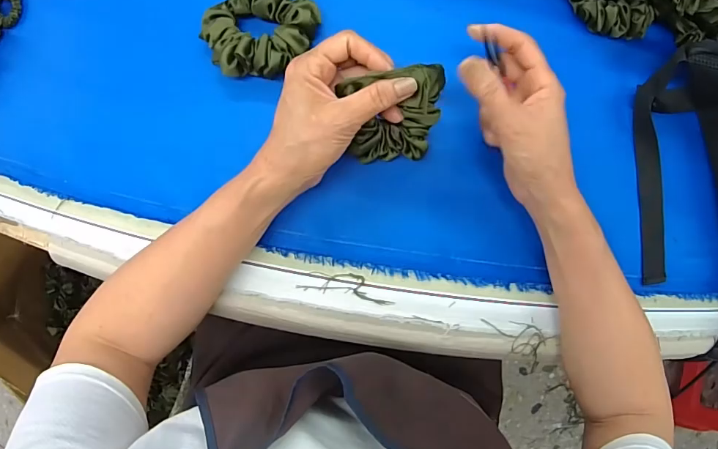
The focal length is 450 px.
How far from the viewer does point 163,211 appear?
369 millimetres

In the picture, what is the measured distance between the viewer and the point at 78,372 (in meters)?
0.264

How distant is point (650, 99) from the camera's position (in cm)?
34.4

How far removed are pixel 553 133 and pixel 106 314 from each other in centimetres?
35.9

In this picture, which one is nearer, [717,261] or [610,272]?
[610,272]

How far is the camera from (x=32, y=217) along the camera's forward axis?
373mm

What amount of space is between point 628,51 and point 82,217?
1.835 feet

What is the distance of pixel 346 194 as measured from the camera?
1.203 feet

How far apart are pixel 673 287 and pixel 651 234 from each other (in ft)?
0.193

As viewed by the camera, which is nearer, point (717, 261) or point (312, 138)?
point (312, 138)

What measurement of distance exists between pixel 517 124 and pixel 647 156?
7.31 inches

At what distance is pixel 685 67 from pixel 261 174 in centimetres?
39.1

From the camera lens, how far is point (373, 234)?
36.6 cm

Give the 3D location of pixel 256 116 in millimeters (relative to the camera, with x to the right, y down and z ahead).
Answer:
(-89, -93, 377)

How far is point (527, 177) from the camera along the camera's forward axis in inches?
11.63

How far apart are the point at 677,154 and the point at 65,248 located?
2.001 feet

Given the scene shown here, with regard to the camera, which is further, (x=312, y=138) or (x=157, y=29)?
(x=157, y=29)

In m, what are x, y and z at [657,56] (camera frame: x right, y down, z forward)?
(0.319, -0.161, 0.373)

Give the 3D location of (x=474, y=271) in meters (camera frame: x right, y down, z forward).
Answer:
(0.095, 0.040, 0.365)

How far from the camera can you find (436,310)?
0.362 meters

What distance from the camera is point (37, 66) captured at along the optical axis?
1.298 ft
